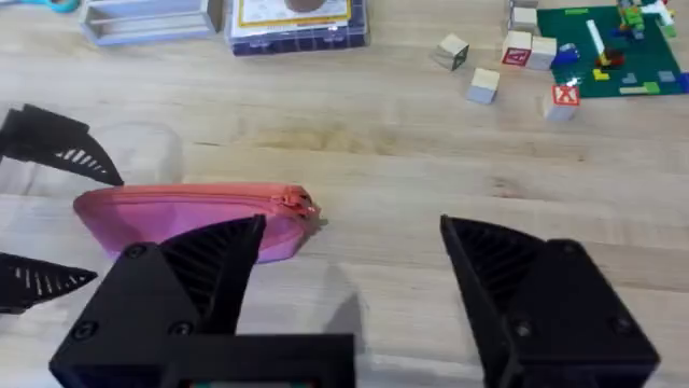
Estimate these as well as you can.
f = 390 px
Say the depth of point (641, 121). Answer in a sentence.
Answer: The camera sees point (641, 121) at a depth of 482 mm.
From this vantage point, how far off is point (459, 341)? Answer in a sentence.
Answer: The depth of point (459, 341) is 386 mm.
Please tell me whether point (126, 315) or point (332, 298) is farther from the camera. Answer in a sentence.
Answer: Given point (126, 315) and point (332, 298), the farther one from the lens is point (332, 298).
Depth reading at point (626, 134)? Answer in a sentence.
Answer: The estimated depth of point (626, 134) from the camera is 475 mm.
